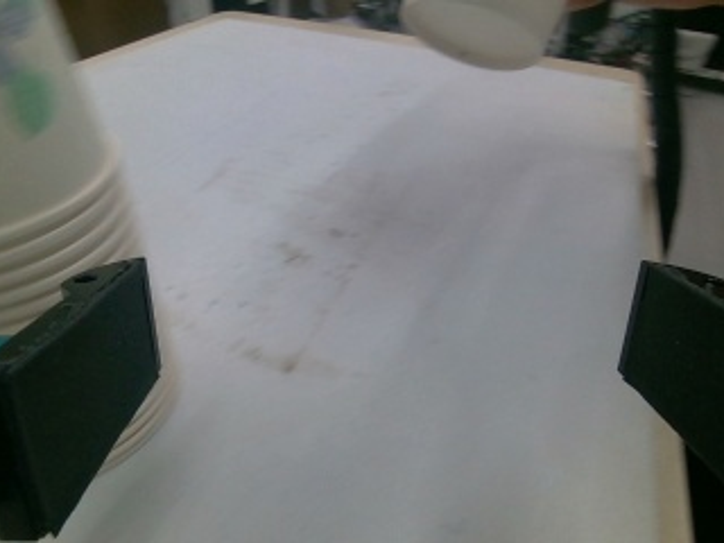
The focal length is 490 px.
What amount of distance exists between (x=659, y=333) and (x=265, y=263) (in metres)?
0.197

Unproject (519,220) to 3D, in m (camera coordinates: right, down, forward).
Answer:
(0.096, -0.031, 0.305)

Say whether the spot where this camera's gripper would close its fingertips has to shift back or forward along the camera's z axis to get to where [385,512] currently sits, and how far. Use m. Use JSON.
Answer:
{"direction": "forward", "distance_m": 0.049}

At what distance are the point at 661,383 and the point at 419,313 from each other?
5.81 inches

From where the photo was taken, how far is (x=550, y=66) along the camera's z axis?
567 mm

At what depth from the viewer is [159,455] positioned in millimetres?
172

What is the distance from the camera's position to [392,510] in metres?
0.163

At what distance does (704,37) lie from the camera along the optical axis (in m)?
2.458

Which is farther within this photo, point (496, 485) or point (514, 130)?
point (514, 130)

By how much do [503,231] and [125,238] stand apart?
0.217 m

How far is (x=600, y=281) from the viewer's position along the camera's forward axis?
26.4 centimetres

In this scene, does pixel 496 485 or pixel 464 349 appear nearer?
pixel 496 485

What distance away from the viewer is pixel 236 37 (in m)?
0.590

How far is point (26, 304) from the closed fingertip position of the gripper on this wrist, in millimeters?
90

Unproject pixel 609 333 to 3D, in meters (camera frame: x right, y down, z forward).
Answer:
(0.116, 0.029, 0.234)

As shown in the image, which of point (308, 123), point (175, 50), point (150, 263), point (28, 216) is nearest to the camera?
point (28, 216)

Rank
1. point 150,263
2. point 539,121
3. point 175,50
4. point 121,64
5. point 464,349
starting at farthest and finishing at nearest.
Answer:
point 175,50 → point 121,64 → point 539,121 → point 150,263 → point 464,349

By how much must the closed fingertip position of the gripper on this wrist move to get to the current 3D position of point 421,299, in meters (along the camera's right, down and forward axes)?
(0.024, 0.006, 0.129)

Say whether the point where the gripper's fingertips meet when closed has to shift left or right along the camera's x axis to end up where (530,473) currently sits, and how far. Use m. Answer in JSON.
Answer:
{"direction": "right", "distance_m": 0.054}

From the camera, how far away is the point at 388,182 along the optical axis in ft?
1.086

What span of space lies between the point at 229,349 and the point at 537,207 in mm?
215

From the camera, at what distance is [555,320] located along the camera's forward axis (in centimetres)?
23.8

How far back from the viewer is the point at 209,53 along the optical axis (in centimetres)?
53.4

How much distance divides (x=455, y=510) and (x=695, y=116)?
2.561 meters

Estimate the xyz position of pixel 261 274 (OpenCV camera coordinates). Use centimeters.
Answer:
(-5.2, 0.2, 25.0)

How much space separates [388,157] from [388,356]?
0.190 metres

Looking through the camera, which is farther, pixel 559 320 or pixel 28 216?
pixel 559 320
